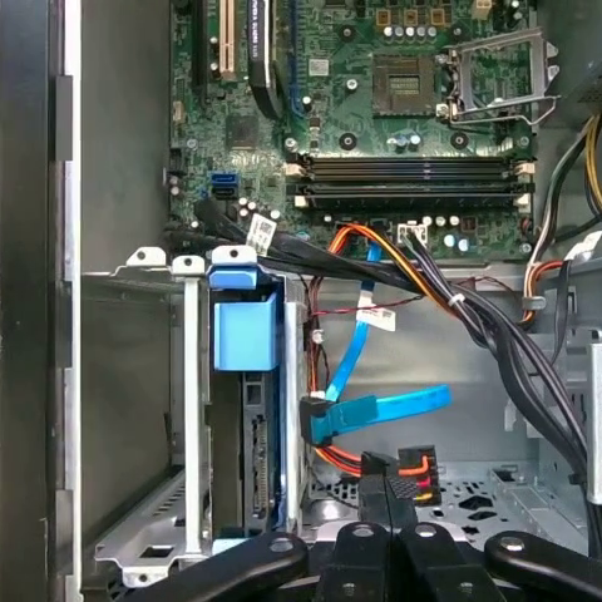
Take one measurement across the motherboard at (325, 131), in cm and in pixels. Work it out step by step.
Actual span ≈ 24.2 cm
Edge pixels: (171, 131), (532, 131)
Span in the image = 532 - 171 = 361 px
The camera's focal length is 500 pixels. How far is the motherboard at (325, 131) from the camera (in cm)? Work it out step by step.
Depth = focal length × actual span / span in the image = 500 × 24.2 / 361 = 33.5 cm
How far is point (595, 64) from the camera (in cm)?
26.4
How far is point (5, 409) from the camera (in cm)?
17.4
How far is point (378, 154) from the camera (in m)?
0.333
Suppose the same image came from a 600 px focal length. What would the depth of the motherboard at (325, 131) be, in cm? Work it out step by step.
Depth = focal length × actual span / span in the image = 600 × 24.2 / 361 = 40.2 cm
